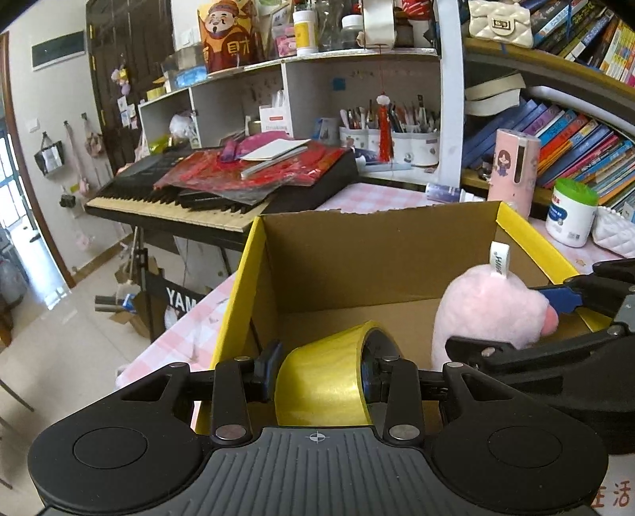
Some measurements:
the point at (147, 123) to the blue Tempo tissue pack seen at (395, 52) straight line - not in frame
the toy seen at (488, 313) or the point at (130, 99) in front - the toy seen at (488, 313)
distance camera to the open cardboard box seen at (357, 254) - 10.9 in
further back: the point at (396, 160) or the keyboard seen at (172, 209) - the point at (396, 160)
